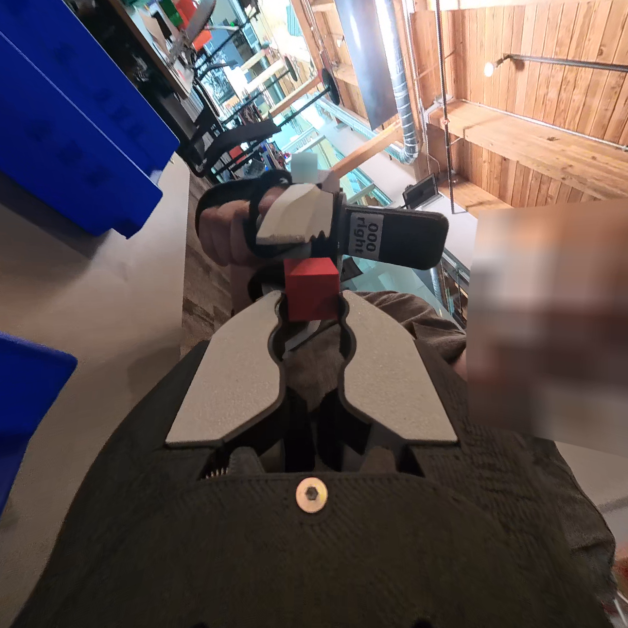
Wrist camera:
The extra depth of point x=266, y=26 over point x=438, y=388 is 4.8m.
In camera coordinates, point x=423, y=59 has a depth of 3.5m.
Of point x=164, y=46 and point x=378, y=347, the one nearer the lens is point x=378, y=347.
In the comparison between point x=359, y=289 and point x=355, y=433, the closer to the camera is point x=355, y=433.
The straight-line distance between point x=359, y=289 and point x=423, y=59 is 3.2m.
